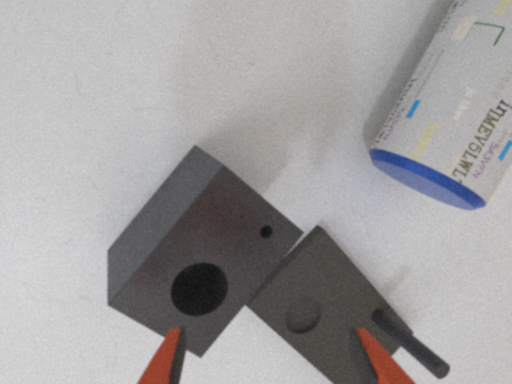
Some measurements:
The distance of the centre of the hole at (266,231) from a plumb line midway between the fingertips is 2.9 cm.
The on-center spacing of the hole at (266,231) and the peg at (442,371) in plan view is 13.5 cm.
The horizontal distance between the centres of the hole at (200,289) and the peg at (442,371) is 14.7 cm.
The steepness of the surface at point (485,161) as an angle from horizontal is 5 degrees.
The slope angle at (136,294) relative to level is 0 degrees.
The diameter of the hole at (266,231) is 0.6 cm.
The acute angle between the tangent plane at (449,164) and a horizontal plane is 31 degrees.
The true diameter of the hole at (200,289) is 2.5 cm.
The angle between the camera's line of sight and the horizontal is 65 degrees.
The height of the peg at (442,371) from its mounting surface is 5.7 cm.
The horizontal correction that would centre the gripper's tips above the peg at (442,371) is 13.1 cm.
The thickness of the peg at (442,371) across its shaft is 1.0 cm.
